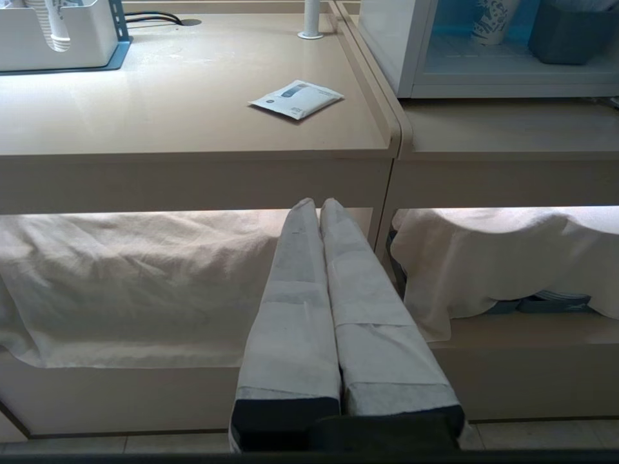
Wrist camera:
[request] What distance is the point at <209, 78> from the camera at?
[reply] 734 mm
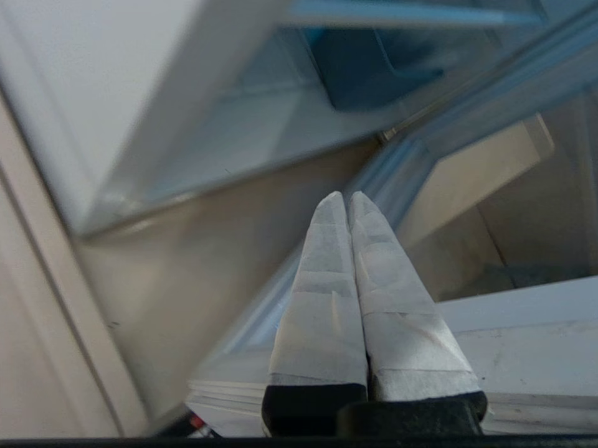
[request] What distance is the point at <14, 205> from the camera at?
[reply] 253 mm
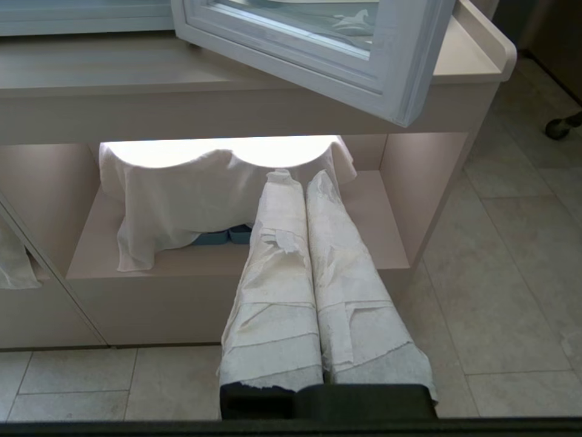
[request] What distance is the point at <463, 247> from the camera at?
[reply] 1485 mm
